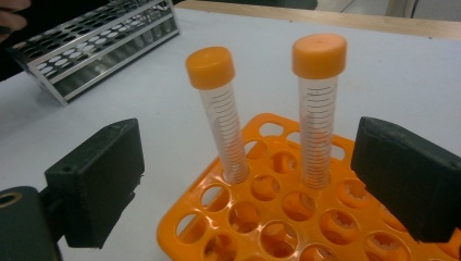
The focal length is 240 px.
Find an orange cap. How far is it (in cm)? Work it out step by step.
Location: (319, 49)
Opposite edges: (293, 56), (345, 56)
Span in pixels = 345 − 293 = 52 px
Physical span ≈ 2.0 cm
Depth = focal length × physical span ÷ span in pixels = 240 × 2.0 ÷ 52 = 9.2 cm
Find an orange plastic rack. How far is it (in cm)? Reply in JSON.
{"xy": [264, 219], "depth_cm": 13.2}
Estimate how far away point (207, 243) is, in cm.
12.9
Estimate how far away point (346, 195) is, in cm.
13.4
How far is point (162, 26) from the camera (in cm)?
43.1
